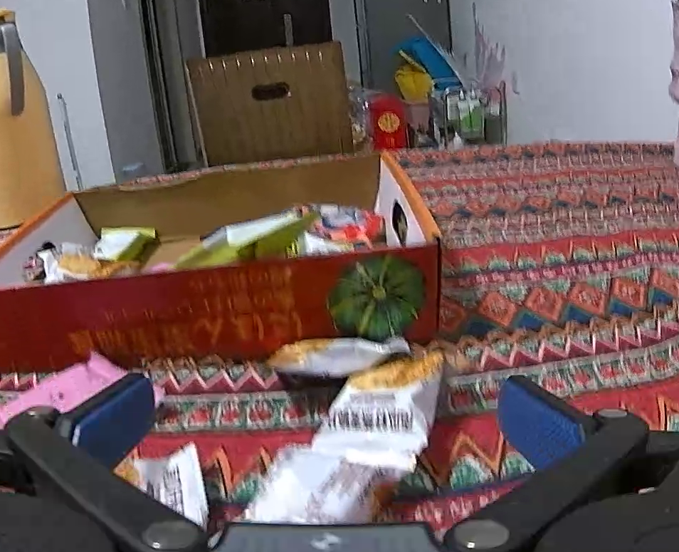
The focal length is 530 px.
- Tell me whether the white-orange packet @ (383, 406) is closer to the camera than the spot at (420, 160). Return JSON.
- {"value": true}
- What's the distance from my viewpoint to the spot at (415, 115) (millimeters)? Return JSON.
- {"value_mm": 2092}
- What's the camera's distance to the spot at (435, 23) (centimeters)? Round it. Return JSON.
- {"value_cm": 283}
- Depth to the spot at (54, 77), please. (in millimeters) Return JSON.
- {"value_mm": 2499}
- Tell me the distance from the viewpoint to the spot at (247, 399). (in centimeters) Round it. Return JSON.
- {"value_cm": 29}
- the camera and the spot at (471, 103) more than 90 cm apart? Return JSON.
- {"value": true}
